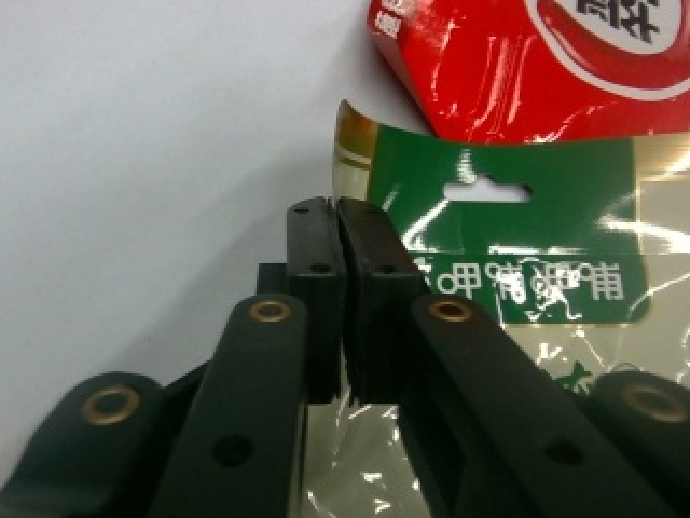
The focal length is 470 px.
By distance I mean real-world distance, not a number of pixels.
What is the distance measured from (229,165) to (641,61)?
0.13 meters

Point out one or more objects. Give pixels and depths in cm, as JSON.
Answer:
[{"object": "hang-hole", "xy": [486, 193], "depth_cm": 11.1}]

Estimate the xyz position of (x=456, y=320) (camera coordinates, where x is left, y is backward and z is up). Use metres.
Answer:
(-0.017, -0.073, -0.009)

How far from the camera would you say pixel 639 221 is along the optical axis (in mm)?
115

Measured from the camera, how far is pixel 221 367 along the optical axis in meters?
0.06

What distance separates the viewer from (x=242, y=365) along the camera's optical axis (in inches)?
2.36

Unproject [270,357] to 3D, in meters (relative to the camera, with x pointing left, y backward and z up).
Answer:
(0.010, -0.061, -0.013)

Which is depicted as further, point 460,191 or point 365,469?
point 460,191

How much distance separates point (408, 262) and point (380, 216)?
1.8 cm

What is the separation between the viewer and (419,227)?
0.347 ft

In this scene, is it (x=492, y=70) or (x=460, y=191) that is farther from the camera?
(x=492, y=70)

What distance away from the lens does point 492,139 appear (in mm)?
131

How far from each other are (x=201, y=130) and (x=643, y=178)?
0.352 feet

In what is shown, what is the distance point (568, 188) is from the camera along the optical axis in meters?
0.11

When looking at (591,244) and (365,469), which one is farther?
(591,244)

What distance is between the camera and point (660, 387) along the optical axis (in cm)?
6.1

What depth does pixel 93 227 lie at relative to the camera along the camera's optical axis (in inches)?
4.06
